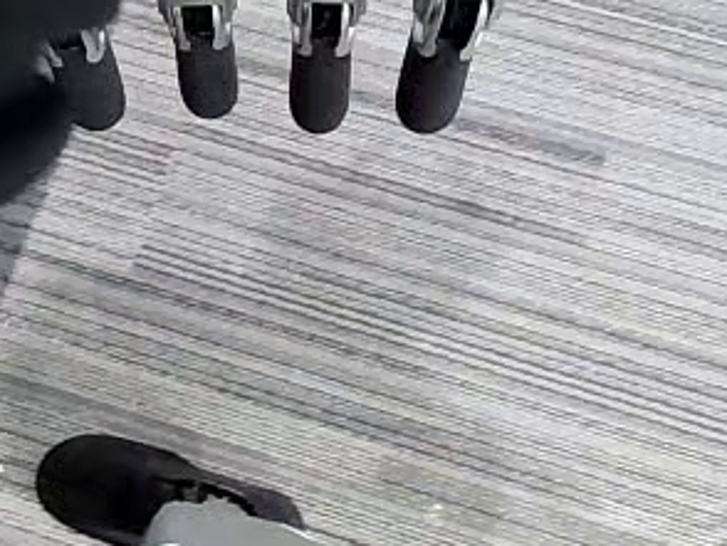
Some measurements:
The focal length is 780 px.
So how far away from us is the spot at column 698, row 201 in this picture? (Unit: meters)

0.638

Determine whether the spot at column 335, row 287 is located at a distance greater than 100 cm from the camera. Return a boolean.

False

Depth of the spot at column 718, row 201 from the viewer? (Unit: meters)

0.639

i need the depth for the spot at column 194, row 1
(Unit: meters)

0.154

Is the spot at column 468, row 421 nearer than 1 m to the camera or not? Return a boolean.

True

